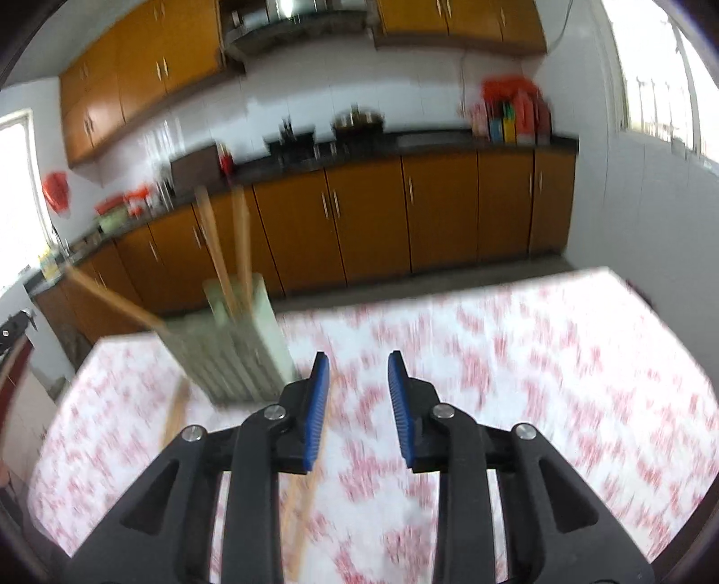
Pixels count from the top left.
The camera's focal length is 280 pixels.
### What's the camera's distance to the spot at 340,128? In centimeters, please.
126.8 centimeters

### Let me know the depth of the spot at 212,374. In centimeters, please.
26.2 centimeters

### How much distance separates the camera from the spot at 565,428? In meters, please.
0.203 meters

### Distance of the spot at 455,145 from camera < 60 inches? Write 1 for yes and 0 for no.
1

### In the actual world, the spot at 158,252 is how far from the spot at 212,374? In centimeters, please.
152.9 centimeters

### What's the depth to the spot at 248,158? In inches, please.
62.6 inches

